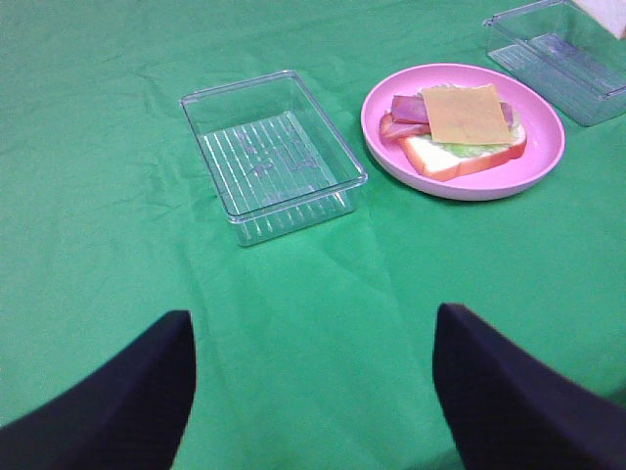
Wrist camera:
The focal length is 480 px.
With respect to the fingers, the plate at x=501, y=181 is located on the right.
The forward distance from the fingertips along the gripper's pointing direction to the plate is 0.370 m.
